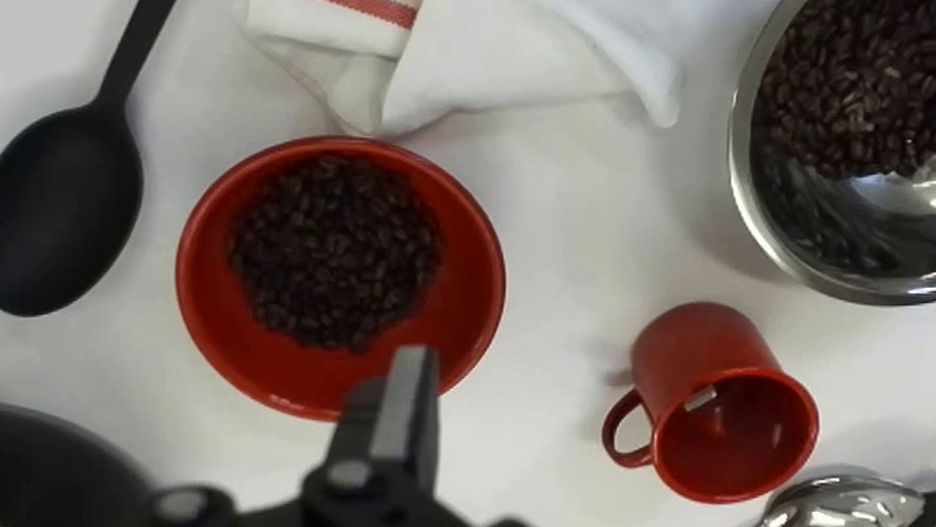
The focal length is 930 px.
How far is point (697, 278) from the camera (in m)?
0.540
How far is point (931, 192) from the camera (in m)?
0.517
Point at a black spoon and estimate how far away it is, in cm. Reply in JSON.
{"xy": [59, 201], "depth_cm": 46.1}
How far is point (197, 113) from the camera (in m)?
0.476
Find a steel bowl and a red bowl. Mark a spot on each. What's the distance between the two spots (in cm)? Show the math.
Steel bowl: at (889, 239), depth ≈ 50.7 cm
Red bowl: at (295, 376), depth ≈ 50.3 cm
Gap in the image plane ≈ 33.0 cm
Depth gap = 50.7 − 50.3 = 0.4 cm
Total distance = √(gap in the image plane² + depth gap²) = √(33.0² + 0.4²) = 33.0 cm
